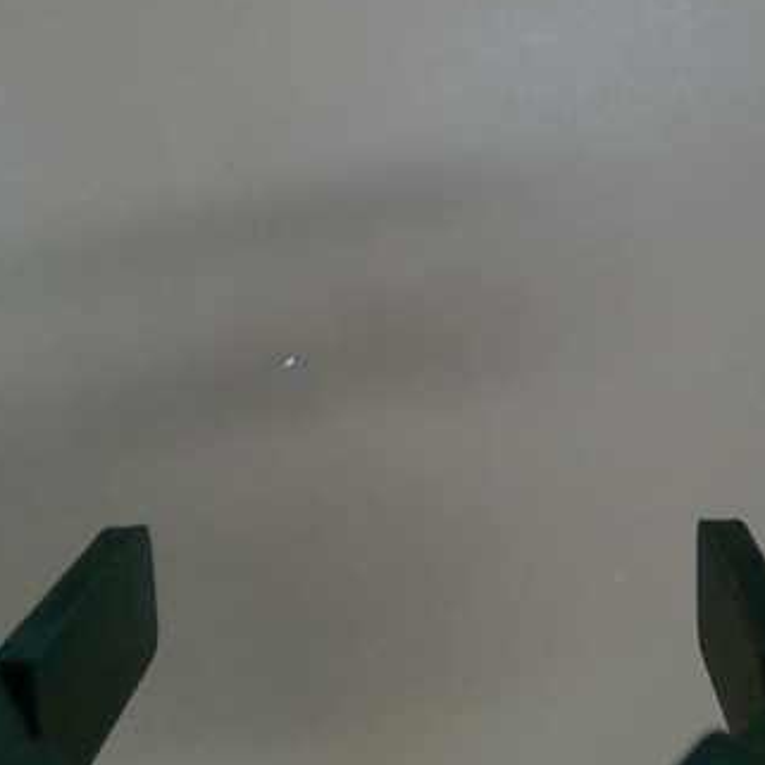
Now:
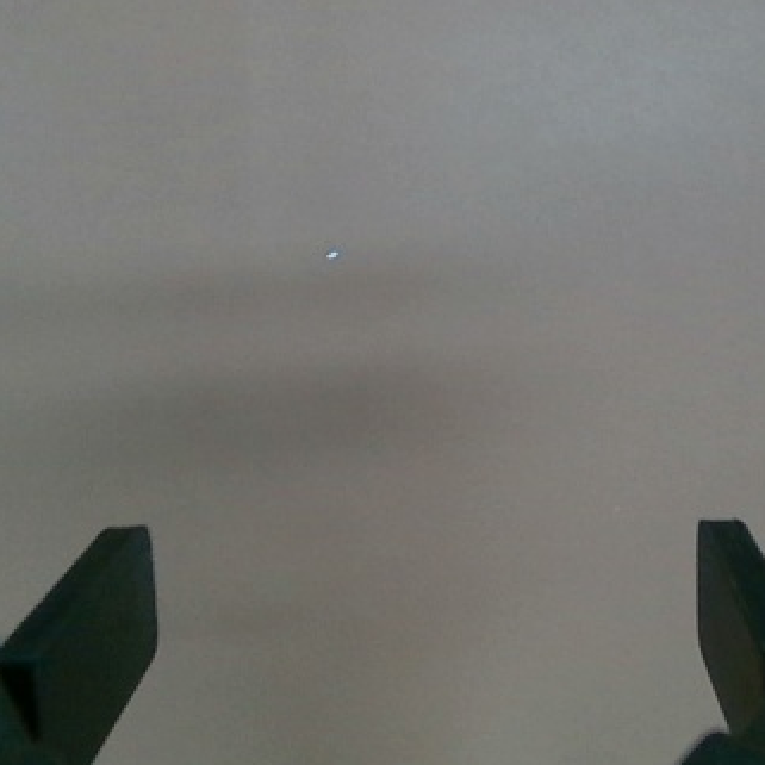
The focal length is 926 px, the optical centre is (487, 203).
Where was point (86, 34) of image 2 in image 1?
[0, 170]
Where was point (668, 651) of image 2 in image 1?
[690, 713]
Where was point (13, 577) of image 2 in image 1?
hidden
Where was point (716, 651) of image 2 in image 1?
on the gripper
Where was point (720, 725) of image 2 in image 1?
on the gripper
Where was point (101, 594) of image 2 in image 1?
on the gripper
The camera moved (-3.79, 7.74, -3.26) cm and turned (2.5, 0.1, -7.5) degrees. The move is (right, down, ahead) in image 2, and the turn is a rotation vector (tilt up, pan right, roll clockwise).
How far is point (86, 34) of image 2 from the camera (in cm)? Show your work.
In image 1: (0, 170)
Lens distortion: small
With the camera's turn undone = (0, 170) rotated by (-2.5, -0.1, 7.5) degrees = (5, 147)
Parallax in y = 147 − 34 = 113 px
Pixels from centre = 147 − 203 = -56 px
Depth = (focal length × move down − pixels from centre × move ahead) ÷ parallax = (926 × 7.74 − (-56) × (-3.26)) ÷ 113 = (7167.24 − 182.56) ÷ 113 = 6984.68 ÷ 113 = 61.8 cm
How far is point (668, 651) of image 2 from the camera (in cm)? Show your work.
In image 1: (690, 713)
Lens distortion: small
With the camera's turn undone = (690, 713) rotated by (-2.5, -0.1, 7.5) degrees = (621, 790)
Parallax in y = 790 − 651 = 139 px
Pixels from centre = 790 − 203 = 587 px
Depth = (focal length × move down − pixels from centre × move ahead) ÷ parallax = (926 × 7.74 − 587 × (-3.26)) ÷ 139 = (7167.24 − (-1913.62)) ÷ 139 = 9080.86 ÷ 139 = 65.3 cm
